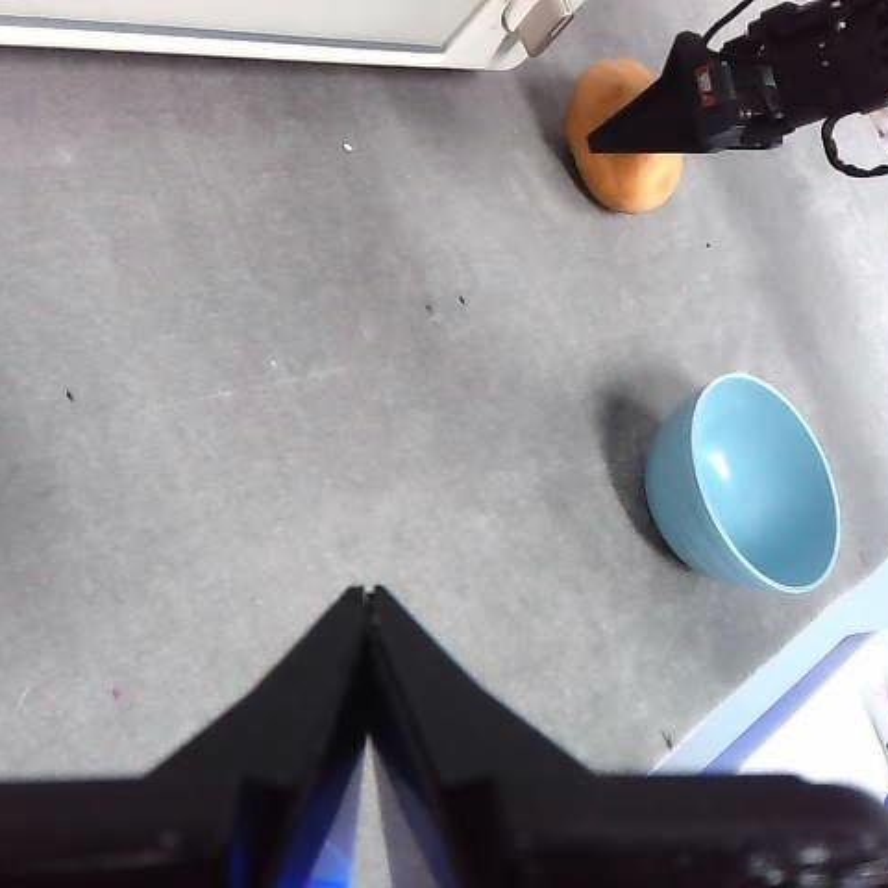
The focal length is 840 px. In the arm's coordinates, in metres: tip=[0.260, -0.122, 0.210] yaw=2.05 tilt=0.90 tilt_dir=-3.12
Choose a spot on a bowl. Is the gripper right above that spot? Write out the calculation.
Bowl: pixel (740, 485)
Going straight down, the gripper lands at: (77, 748)
Error right in the picture ≈ 0.364 m
Error up in the picture ≈ 0.159 m
Picture right, in the arm's axes = (cos(yaw), sin(yaw)) = (cos(2.05), sin(2.05)) = (-0.461, 0.887)
Picture up, in the arm's axes = (-sin(yaw), cos(yaw)) = (-0.887, -0.461)
Move = error right × picture right + error up × picture up = 0.364 × (-0.461, 0.887) + 0.159 × (-0.887, -0.461) = (-0.309, 0.250) m
Target = tip + move = (0.260, -0.122) + (-0.309, 0.250) = (-0.049, 0.128) m
Length of the move = √((-0.309)² + 0.250²) = 0.397 m
Lined up (within 0.02 m)? 0.397 ≥ 0.02, so no
